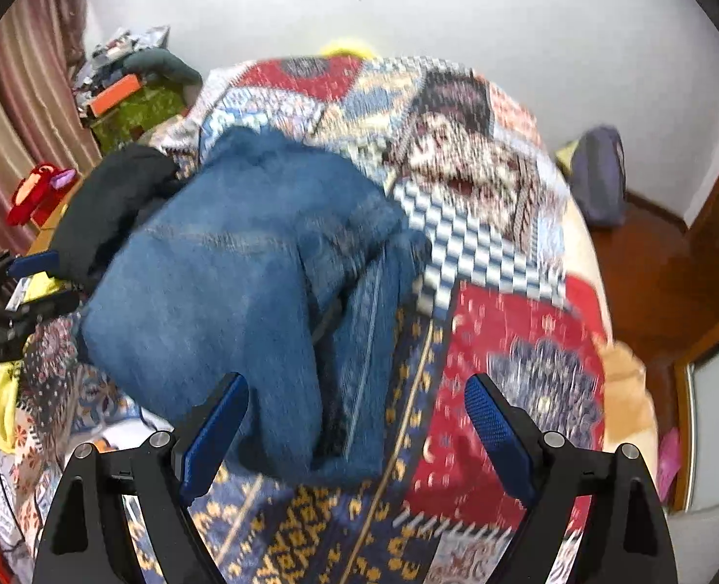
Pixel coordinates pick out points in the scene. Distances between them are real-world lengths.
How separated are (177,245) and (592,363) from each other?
0.355 meters

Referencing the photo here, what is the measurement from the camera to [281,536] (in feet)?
0.448

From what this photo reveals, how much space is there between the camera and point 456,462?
17.9cm

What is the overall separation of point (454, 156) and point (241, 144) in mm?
281

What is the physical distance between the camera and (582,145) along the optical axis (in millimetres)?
924

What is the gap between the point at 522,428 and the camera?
72 mm

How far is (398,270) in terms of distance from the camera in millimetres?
212

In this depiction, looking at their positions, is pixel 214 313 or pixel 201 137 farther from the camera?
pixel 201 137

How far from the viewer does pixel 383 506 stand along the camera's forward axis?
158mm

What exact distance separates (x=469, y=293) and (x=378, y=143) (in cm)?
26.1

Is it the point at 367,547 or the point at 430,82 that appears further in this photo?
the point at 430,82

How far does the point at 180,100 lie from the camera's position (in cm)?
125.4

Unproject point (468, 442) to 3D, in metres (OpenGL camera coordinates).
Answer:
(0.080, -0.109, -0.188)

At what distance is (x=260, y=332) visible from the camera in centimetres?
14.3

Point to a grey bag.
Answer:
(599, 170)

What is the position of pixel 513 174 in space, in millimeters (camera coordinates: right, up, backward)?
(221, 169, -367)

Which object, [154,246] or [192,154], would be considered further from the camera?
[192,154]

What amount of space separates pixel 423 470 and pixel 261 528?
0.377 feet
